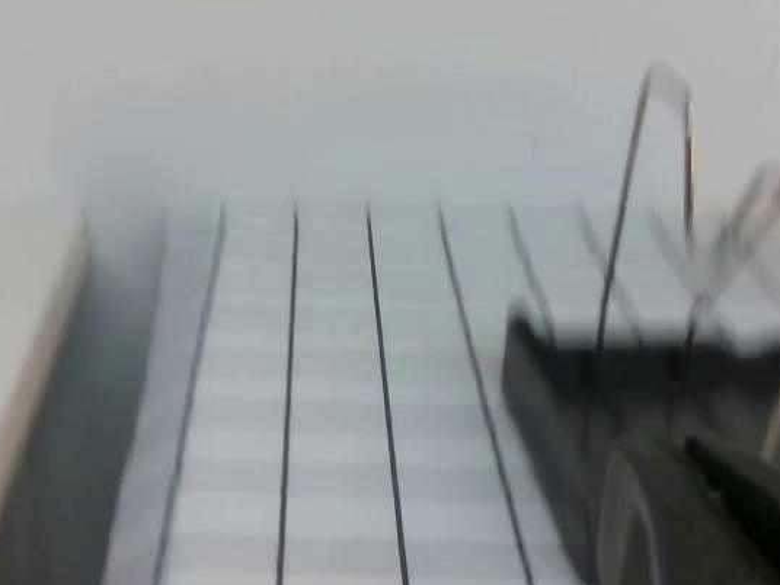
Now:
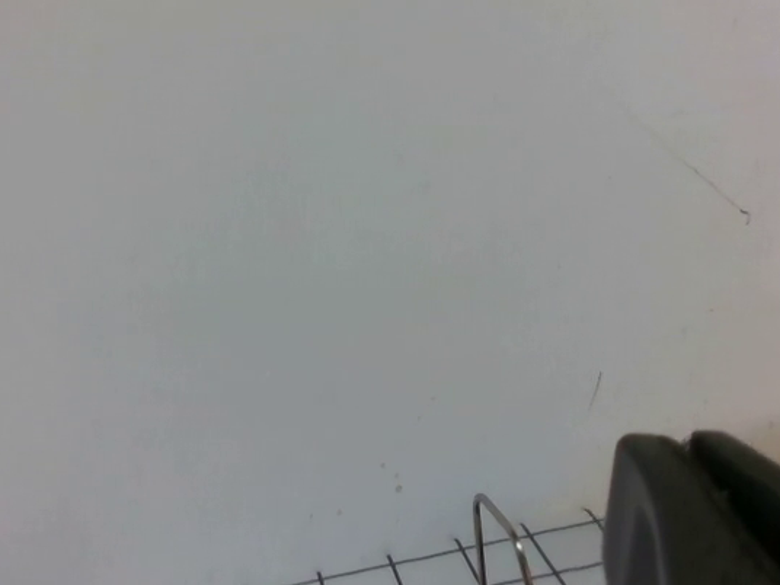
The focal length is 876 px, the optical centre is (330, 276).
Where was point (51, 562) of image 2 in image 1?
[193, 147]
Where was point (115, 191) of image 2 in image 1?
out of view
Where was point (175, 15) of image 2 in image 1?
out of view
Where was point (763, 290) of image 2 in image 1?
out of view
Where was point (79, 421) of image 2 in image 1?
[241, 6]
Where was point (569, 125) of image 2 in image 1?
out of view
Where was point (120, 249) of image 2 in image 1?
out of view
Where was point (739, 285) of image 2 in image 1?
out of view
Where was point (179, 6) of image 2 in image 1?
out of view
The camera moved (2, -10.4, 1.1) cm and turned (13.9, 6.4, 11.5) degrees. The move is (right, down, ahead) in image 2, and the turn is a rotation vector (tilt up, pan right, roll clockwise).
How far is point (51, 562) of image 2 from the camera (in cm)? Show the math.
Match in image 1: (193, 147)
Lens distortion: small
With the camera's turn undone = (193, 147) rotated by (-13.9, -6.4, -11.5) degrees = (89, 400)
Parallax in y = 400 - 562 = -162 px
Pixels from centre = 400 - 276 = 124 px
Depth = (focal length * move down - pixels from centre * move ahead) / parallax = (876 * (-10.4) - 124 * 1.1) / (-162) = (-9110.4 - 136.4) / (-162) = -9246.8 / (-162) = 57.1 cm
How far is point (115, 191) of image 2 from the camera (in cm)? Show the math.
Match in image 1: out of view, so can't triangulate
Depth ≈ 50.9 cm
